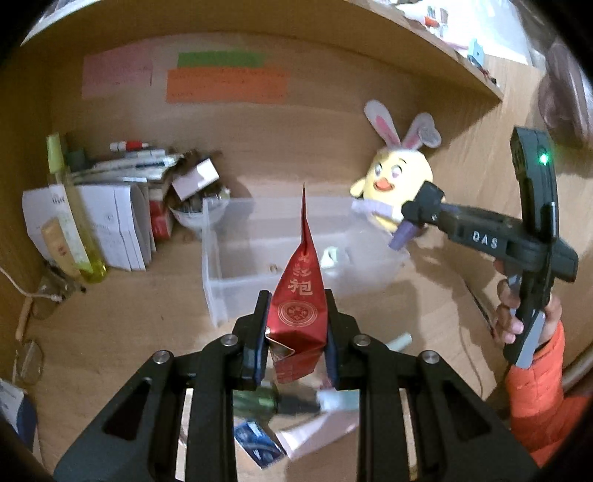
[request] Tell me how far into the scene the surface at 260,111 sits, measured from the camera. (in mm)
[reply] about 354 millimeters
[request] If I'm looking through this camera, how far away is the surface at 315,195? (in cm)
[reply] about 49.9 centimeters
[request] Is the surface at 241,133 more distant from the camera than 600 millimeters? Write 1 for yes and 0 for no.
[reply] 0
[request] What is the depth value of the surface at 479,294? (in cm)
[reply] about 32.9 centimeters
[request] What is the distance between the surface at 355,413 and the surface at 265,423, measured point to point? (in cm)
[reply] about 8.8 centimeters
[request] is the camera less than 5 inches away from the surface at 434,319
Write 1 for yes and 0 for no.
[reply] 0
